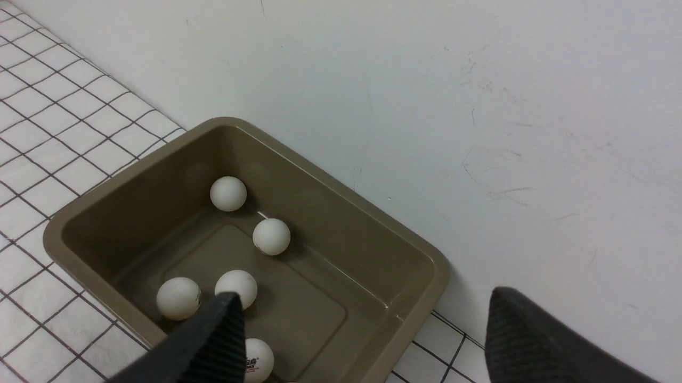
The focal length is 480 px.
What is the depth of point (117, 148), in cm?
60.1
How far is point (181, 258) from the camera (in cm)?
51.6
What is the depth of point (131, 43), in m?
0.59
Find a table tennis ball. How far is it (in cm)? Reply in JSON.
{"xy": [178, 296], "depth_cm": 45.1}
